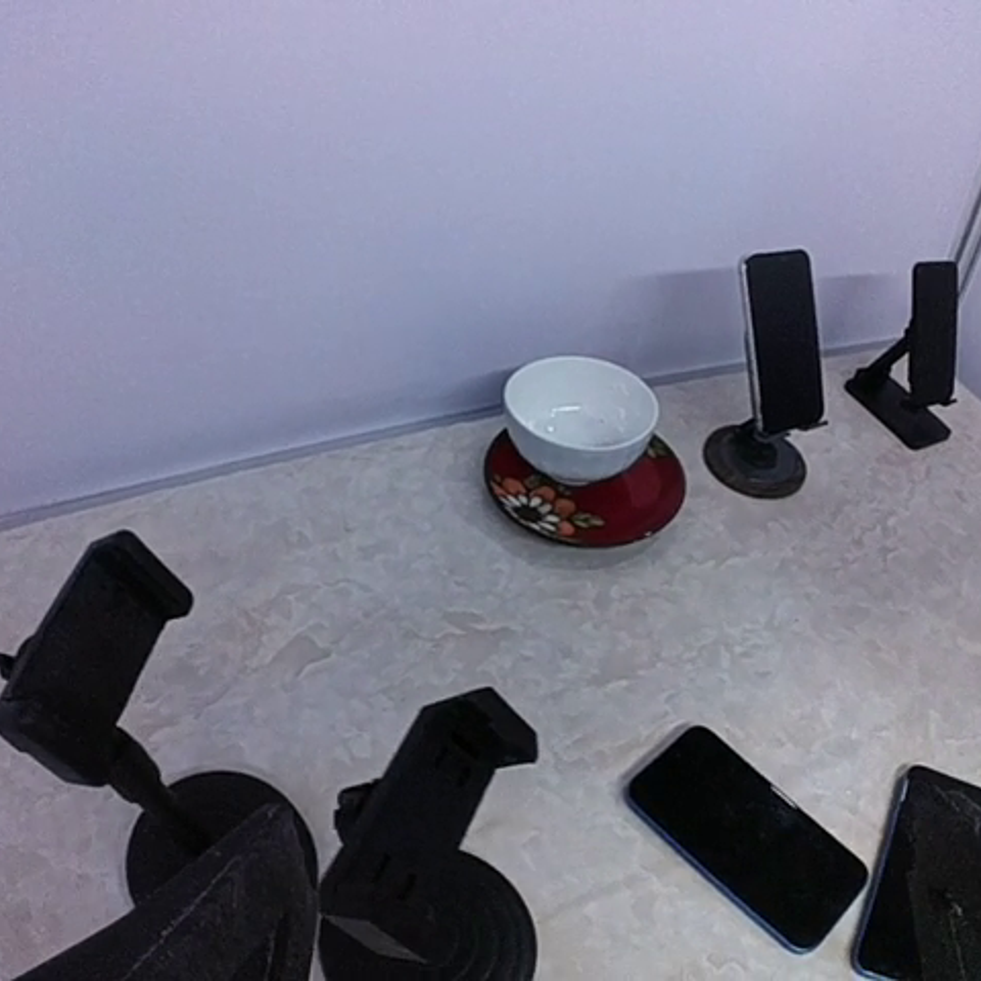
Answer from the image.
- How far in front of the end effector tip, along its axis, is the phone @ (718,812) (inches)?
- 8.0 inches in the pointing direction.
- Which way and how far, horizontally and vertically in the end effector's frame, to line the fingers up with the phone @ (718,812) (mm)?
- Move the gripper 68 millimeters right and 250 millimeters down.
